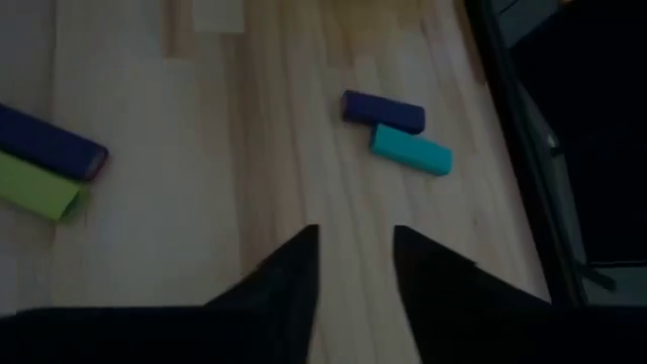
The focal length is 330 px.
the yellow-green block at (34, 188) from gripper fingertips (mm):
202
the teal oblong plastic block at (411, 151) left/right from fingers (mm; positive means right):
+63
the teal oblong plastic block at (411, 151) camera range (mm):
282
